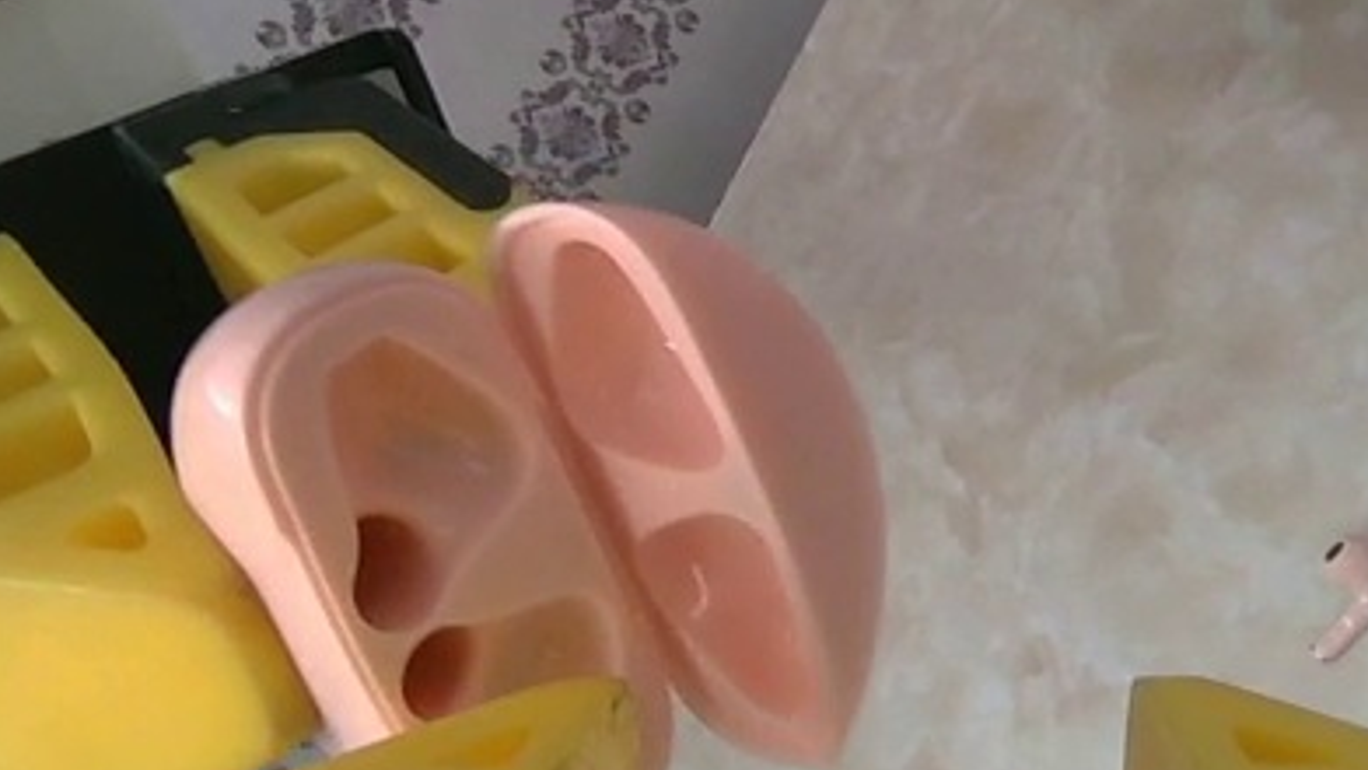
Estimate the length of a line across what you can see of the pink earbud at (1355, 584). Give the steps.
Physical size ≈ 2.8 cm
Edge pixels: (1348, 645), (1361, 534)
Apparent size = √((1361 − 1348)² + (645 − 534)²) = 112 px
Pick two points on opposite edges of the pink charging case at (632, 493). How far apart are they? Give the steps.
Physical size ≈ 4.5 cm
Edge pixels: (245, 572), (869, 445)
Apparent size = √((869 − 245)² + (572 − 445)²) = 637 px
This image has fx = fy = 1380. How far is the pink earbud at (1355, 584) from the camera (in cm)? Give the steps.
Depth = focal length × physical size / apparent size = 1380 × 2.8 / 112 = 34.5 cm
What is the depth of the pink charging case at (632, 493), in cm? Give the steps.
Depth = focal length × physical size / apparent size = 1380 × 4.5 / 637 = 9.7 cm
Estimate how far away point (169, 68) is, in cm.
17.1
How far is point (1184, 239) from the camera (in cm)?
45.6
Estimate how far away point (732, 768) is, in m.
0.512
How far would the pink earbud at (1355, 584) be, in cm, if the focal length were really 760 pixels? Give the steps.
Depth = focal length × physical size / apparent size = 760 × 2.8 / 112 = 19.0 cm
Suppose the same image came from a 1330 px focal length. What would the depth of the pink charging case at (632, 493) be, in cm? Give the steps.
Depth = focal length × physical size / apparent size = 1330 × 4.5 / 637 = 9.4 cm
